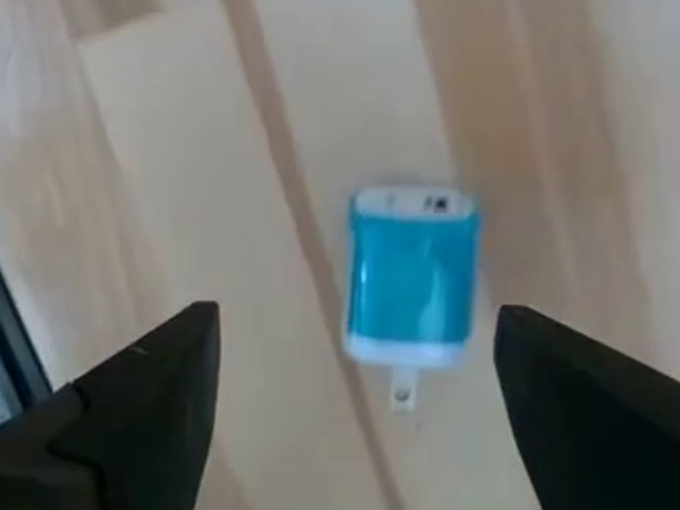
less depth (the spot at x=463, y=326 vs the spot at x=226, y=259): spot at x=463, y=326
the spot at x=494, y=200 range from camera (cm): 16.0
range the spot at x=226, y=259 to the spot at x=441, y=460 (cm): 8.2
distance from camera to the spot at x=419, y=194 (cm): 15.6
